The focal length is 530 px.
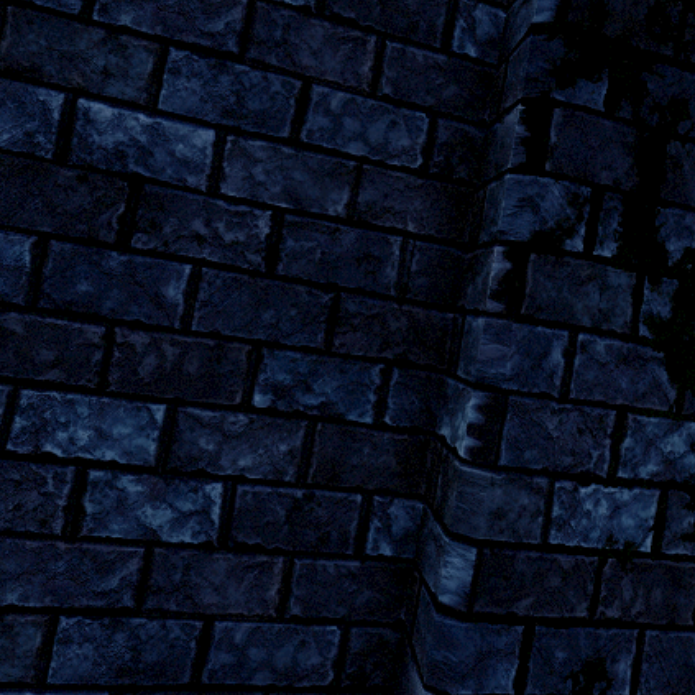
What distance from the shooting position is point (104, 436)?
1477 millimetres

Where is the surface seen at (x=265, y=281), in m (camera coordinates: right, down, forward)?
(-0.22, -0.19, 1.48)

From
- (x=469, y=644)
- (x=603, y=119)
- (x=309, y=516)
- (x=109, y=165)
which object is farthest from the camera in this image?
(x=309, y=516)

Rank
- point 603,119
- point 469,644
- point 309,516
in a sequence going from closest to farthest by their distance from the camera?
point 603,119, point 469,644, point 309,516

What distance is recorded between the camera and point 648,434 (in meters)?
1.33

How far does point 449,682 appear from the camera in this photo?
133cm

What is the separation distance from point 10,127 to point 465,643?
1702mm

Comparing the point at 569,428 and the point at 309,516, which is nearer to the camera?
the point at 569,428

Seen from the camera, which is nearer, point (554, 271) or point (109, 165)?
point (554, 271)

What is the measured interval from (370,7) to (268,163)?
547 mm

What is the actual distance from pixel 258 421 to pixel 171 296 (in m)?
0.41

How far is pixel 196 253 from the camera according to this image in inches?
57.3

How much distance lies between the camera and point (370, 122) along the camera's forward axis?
1469mm

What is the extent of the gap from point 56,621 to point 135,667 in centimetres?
23

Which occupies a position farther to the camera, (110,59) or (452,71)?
(452,71)

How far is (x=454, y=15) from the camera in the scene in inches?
57.6

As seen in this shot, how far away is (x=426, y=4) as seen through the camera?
4.76ft

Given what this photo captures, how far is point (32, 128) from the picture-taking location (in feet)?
4.56

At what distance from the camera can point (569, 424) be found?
1304mm

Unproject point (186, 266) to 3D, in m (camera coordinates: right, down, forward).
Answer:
(-0.42, -0.22, 1.46)

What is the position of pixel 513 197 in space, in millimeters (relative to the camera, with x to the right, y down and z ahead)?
(421, -381, 1265)

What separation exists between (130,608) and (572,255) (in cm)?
147

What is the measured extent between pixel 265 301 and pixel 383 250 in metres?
0.36
